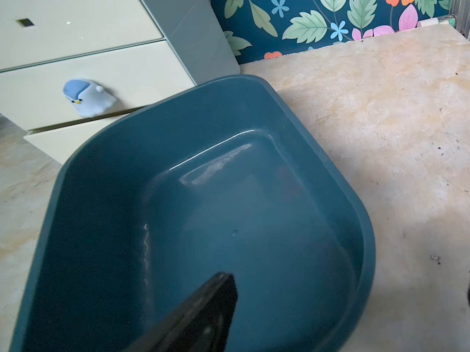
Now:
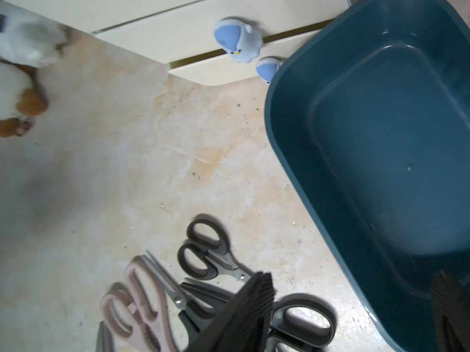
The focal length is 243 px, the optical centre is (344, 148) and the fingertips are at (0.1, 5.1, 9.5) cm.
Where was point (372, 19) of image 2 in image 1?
[220, 102]
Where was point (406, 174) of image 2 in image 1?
[230, 242]
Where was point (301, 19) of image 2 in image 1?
[157, 95]
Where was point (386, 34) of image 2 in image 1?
[242, 121]
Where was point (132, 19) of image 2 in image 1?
out of view
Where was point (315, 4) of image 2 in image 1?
[165, 81]
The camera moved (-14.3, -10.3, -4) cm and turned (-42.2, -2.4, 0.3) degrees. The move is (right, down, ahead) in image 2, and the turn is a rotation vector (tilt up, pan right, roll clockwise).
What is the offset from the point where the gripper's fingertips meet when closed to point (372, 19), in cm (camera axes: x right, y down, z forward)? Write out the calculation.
Same point in image 1: (220, 102)
Lens distortion: small
With the camera's turn undone = (220, 102) rotated by (42.2, 2.4, -0.3) degrees = (161, -165)
Shift in x = 161 − 372 = -211 px
Pixels from centre = 161 − 344 = -183 px
Depth = (focal length × move right − pixels from centre × move ahead) ÷ shift = (243 × (-14.3) − (-183) × (-4)) ÷ (-211) = (-3474.9 − 732) ÷ (-211) = -4206.9 ÷ (-211) = 19.9 cm
Right of the camera ≈ 2.3 cm
Down from the camera ≈ -9.9 cm
From the fingertips = (right, down, depth) − fingertips = (2.3, -9.9, 19.9) − (0.1, 5.1, 9.5) = (2.2, -15.0, 10.4) cm
Between the fingers? no
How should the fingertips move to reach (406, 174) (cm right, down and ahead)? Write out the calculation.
Same point in image 1: (230, 242)
Lens distortion: small
With the camera's turn undone = (230, 242) rotated by (42.2, 2.4, -0.3) degrees = (243, 55)
Shift in x = 243 − 406 = -163 px
Pixels from centre = 243 − 344 = -101 px
Depth = (focal length × move right − pixels from centre × move ahead) ÷ shift = (243 × (-14.3) − (-101) × (-4)) ÷ (-163) = (-3474.9 − 404) ÷ (-163) = -3878.9 ÷ (-163) = 23.8 cm
Right of the camera ≈ 6.0 cm
Down from the camera ≈ 2.3 cm
From the fingertips = (right, down, depth) − fingertips = (6.0, 2.3, 23.8) − (0.1, 5.1, 9.5) = (5.9, -2.8, 14.3) cm
Between the fingers? no
